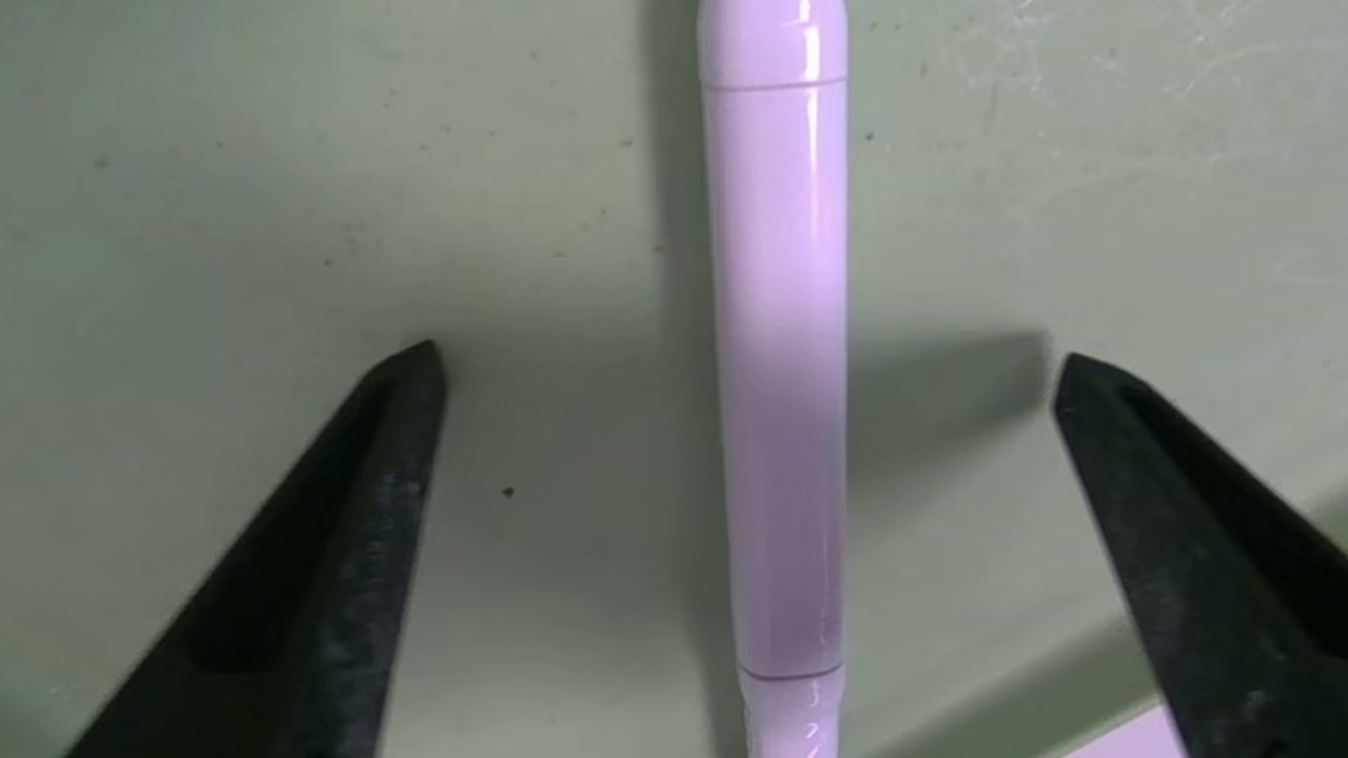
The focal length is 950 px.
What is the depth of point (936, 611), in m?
0.15
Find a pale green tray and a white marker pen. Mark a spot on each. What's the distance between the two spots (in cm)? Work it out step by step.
Pale green tray: pixel (194, 135), depth ≈ 11.3 cm
White marker pen: pixel (781, 588), depth ≈ 12.8 cm
Offset in the image plane ≈ 9.2 cm
Depth offset = 12.8 - 11.3 = 1.5 cm
Straight-line distance = √(offset in the image plane² + depth offset²) = √(9.2² + 1.5²) = 9.3 cm
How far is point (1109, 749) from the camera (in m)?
0.17
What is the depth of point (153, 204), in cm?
11.7
